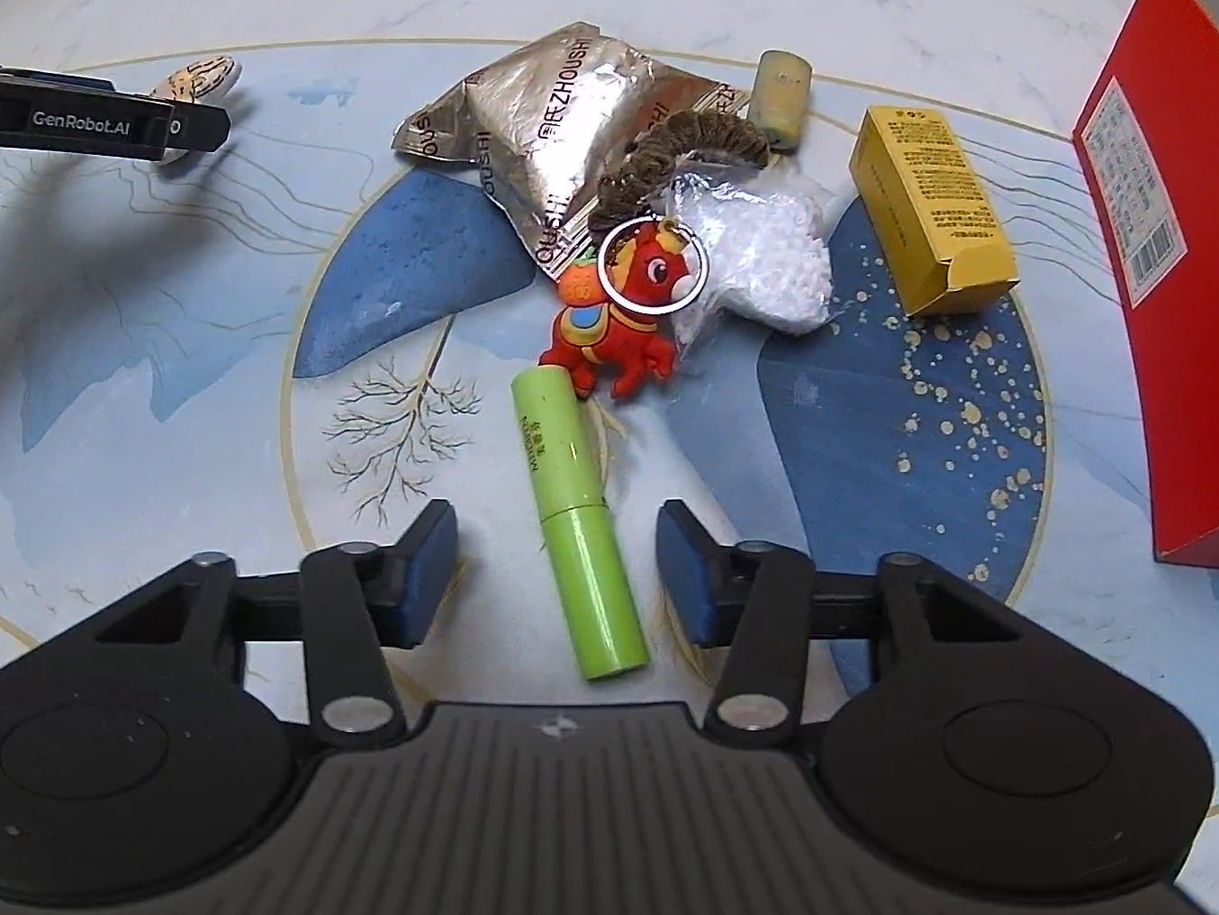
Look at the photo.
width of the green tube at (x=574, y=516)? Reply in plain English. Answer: The breadth of the green tube at (x=574, y=516) is about 17 millimetres.
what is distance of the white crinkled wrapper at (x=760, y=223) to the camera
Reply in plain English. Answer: The distance from the camera to the white crinkled wrapper at (x=760, y=223) comes out to 183 millimetres.
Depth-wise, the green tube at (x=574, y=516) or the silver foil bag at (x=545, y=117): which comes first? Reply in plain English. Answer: In the depth comparison of the green tube at (x=574, y=516) and the silver foil bag at (x=545, y=117), the closer one is the green tube.
